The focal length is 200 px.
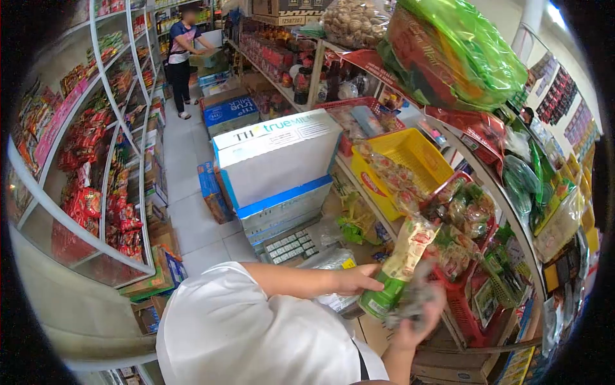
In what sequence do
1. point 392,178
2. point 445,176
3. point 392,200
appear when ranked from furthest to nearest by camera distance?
point 445,176, point 392,200, point 392,178

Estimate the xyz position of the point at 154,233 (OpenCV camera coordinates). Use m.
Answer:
(-0.960, 0.310, 0.912)

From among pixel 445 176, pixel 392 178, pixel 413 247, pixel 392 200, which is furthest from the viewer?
pixel 445 176

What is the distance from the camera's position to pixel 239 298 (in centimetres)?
19.6

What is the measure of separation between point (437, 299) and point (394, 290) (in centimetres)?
8.2

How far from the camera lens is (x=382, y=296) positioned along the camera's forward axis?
11.08 inches

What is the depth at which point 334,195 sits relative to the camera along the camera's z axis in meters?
1.029

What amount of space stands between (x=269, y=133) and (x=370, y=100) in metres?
0.639

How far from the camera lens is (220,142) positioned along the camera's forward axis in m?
0.529

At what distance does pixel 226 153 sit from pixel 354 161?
1.384 ft

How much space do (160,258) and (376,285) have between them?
116.8cm

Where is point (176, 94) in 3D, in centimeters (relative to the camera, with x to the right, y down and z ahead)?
(-181.2, -121.3, 204.8)

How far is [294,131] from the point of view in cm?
58.8

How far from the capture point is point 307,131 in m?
0.596

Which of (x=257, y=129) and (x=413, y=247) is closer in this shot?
(x=413, y=247)

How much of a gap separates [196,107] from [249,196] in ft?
7.847

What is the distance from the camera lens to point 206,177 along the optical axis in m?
1.174

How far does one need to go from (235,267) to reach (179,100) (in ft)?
8.982

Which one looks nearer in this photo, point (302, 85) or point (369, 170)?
point (369, 170)

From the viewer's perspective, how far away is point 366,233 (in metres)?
0.853

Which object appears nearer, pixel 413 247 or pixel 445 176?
pixel 413 247

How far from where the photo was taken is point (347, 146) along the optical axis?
0.708 meters

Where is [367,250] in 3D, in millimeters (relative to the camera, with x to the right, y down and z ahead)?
(299, 340, 930)
